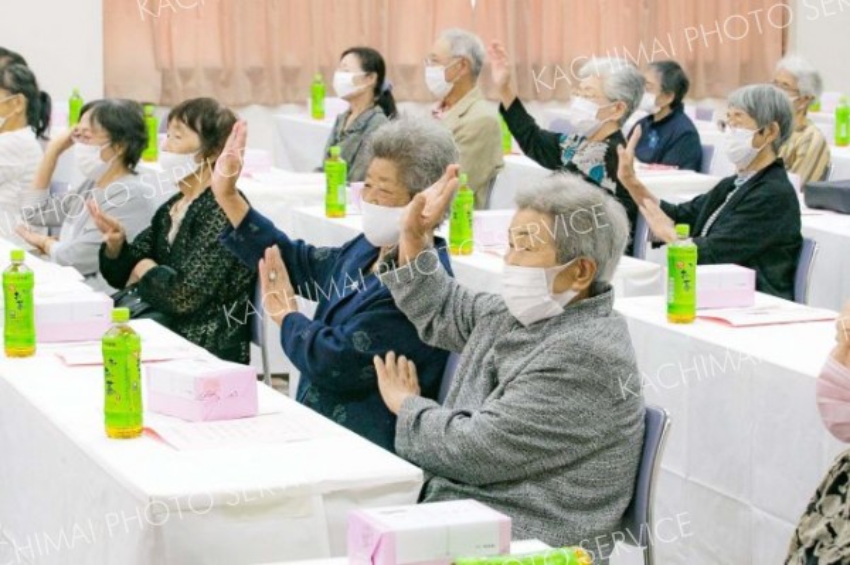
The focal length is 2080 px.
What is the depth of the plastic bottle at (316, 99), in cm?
983.6
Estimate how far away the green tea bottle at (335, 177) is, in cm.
630.9
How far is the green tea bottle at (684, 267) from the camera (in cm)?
443.0
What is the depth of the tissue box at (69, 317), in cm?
424.6
